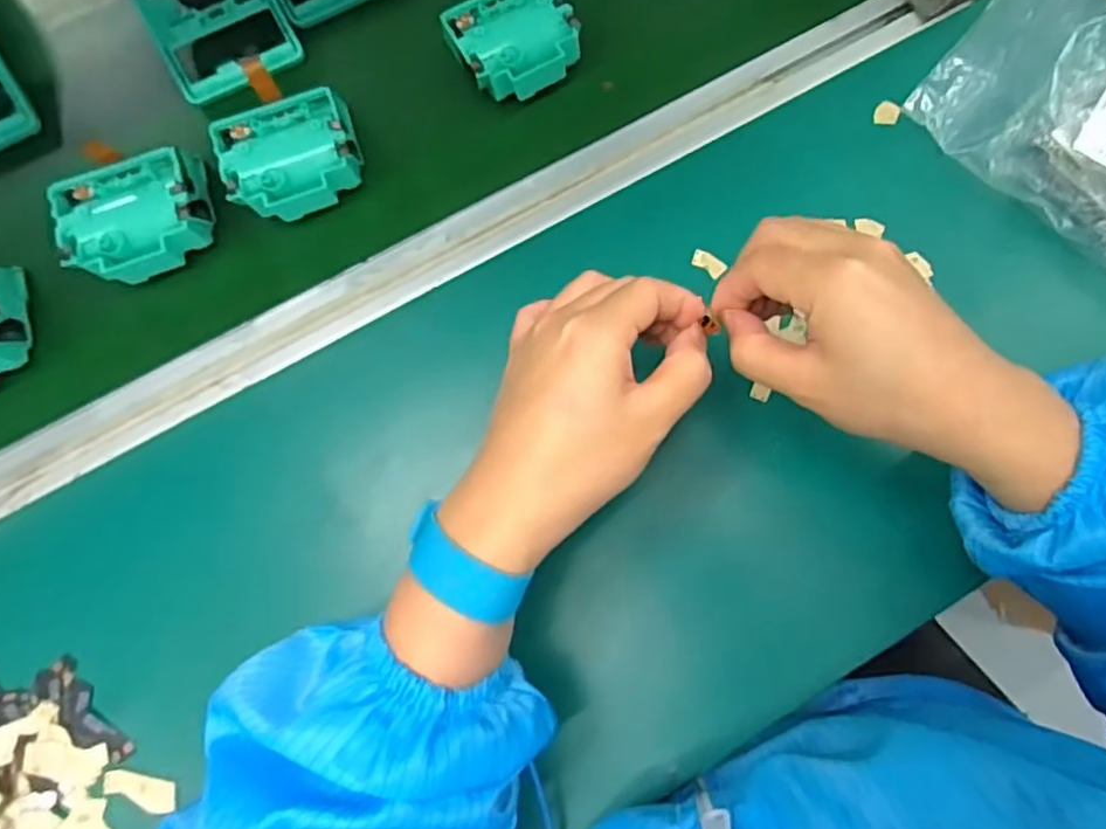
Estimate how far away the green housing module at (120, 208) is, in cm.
44.8
